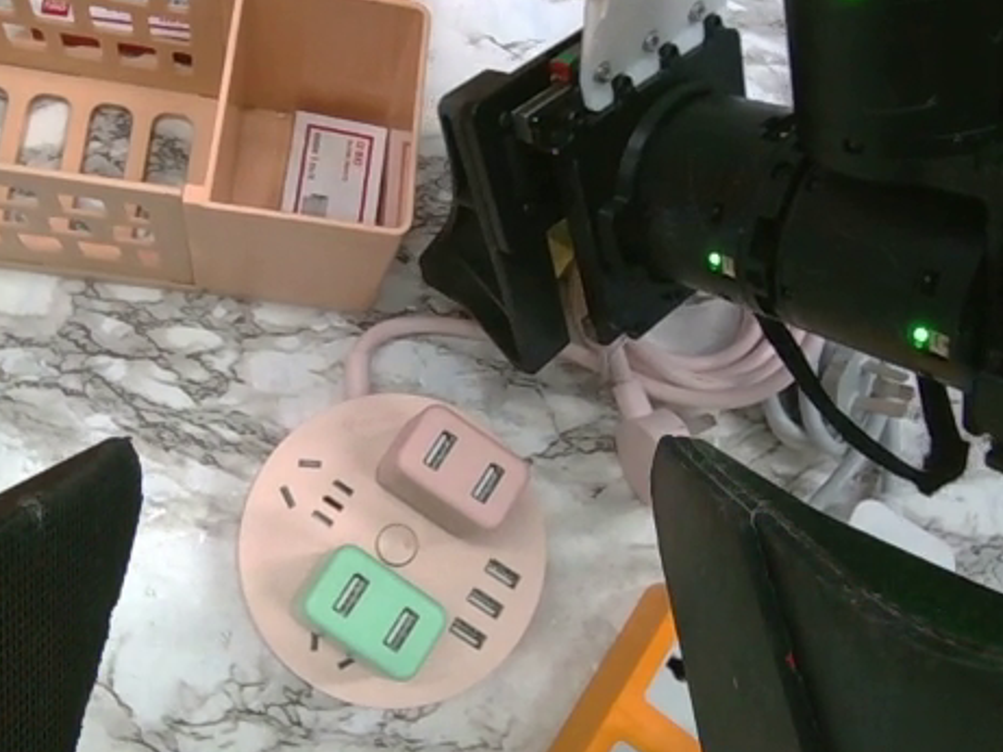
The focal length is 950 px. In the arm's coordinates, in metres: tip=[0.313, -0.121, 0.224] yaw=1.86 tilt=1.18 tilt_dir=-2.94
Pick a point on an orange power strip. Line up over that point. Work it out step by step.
Orange power strip: pixel (621, 746)
Spot straight below the gripper: (306, 545)
Gap right in the image ≈ 0.109 m
Gap up in the image ≈ -0.067 m
Image right, in the arm's axes = (cos(yaw), sin(yaw)) = (cos(1.86), sin(1.86)) = (-0.285, 0.958)
Image up, in the arm's axes = (-sin(yaw), cos(yaw)) = (-0.958, -0.285)
Move = gap right * image right + gap up * image up = 0.109 * (-0.285, 0.958) + (-0.067) * (-0.958, -0.285) = (0.033, 0.124) m
Goal = tip + move = (0.313, -0.121) + (0.033, 0.124) = (0.346, 0.003) m
Distance to move = sqrt(0.033^2 + 0.124^2) = 0.128 m
Lined up to begin with (within 0.02 m)? 0.128 >= 0.02, so no
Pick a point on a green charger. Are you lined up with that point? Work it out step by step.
Green charger: pixel (366, 609)
Spot straight below the gripper: (306, 545)
Gap right in the image ≈ 0.016 m
Gap up in the image ≈ -0.021 m
Image right, in the arm's axes = (cos(yaw), sin(yaw)) = (cos(1.86), sin(1.86)) = (-0.285, 0.958)
Image up, in the arm's axes = (-sin(yaw), cos(yaw)) = (-0.958, -0.285)
Move = gap right * image right + gap up * image up = 0.016 * (-0.285, 0.958) + (-0.021) * (-0.958, -0.285) = (0.016, 0.021) m
Goal = tip + move = (0.313, -0.121) + (0.016, 0.021) = (0.329, -0.100) m
Distance to move = sqrt(0.016^2 + 0.021^2) = 0.026 m
Lined up (within 0.02 m)? 0.026 >= 0.02, so no
